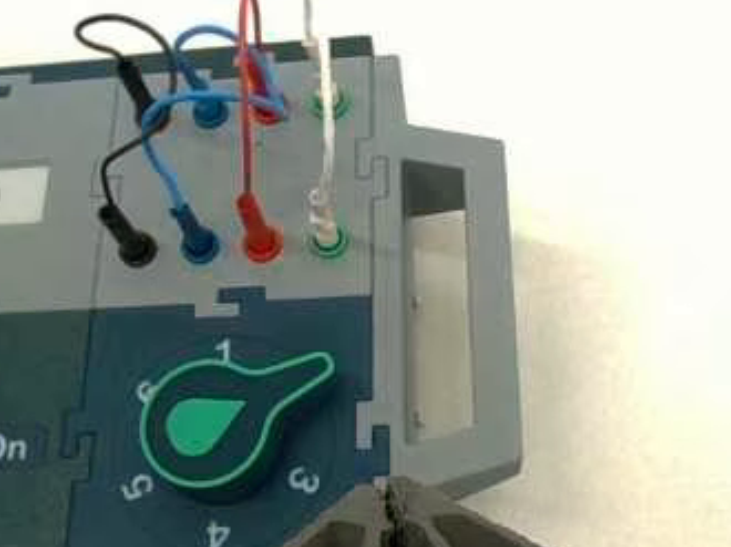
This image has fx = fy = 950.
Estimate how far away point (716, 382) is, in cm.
34.9
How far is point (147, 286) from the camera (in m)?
0.334
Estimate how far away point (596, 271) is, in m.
0.372
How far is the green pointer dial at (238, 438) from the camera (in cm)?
29.2
